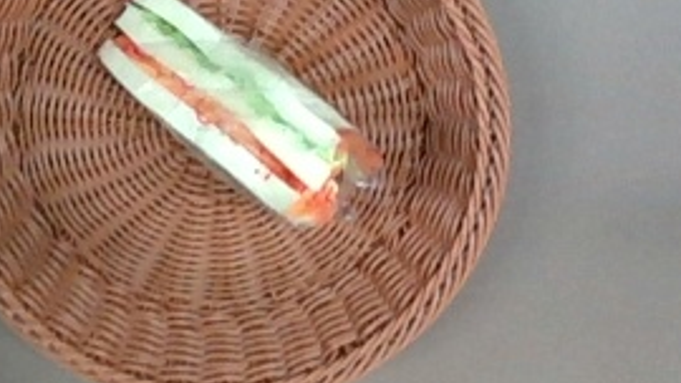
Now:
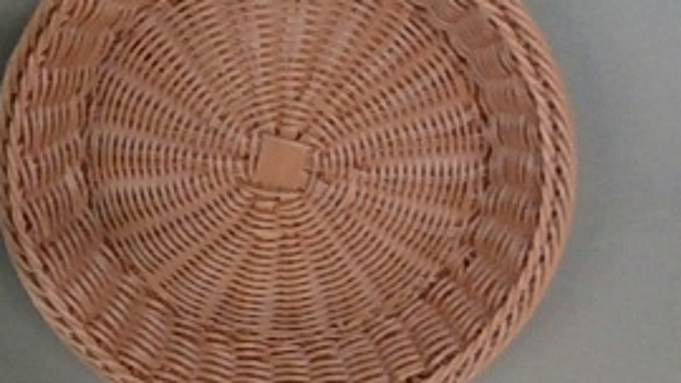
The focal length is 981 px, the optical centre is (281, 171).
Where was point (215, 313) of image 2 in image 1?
[147, 281]
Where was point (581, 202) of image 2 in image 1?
[516, 174]
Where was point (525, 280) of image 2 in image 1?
[459, 248]
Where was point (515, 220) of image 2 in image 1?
[450, 188]
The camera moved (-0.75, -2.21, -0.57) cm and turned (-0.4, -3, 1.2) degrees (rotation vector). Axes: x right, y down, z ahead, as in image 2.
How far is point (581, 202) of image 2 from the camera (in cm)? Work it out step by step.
Match in image 1: (516, 174)
Lens distortion: small
Without the rotation = (516, 174) rotated by (0.4, 3, -1.2) degrees = (571, 162)
Disparity in y = 162 - 202 = -40 px
Pixels from centre = 162 - 171 = -9 px
Depth = (focal length * move down - pixels from centre * move ahead) / disparity = (981 * (-2.21) - (-9) * (-0.57)) / (-40) = (-2168.01 - 5.13) / (-40) = -2173.14 / (-40) = 54.3 cm
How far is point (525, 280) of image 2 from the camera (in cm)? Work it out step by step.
Match in image 1: (459, 248)
Lens distortion: small
Without the rotation = (459, 248) rotated by (0.4, 3, -1.2) degrees = (514, 238)
Disparity in y = 238 - 280 = -42 px
Pixels from centre = 238 - 171 = 67 px
Depth = (focal length * move down - pixels from centre * move ahead) / disparity = (981 * (-2.21) - 67 * (-0.57)) / (-42) = (-2168.01 - (-38.19)) / (-42) = -2129.82 / (-42) = 50.7 cm
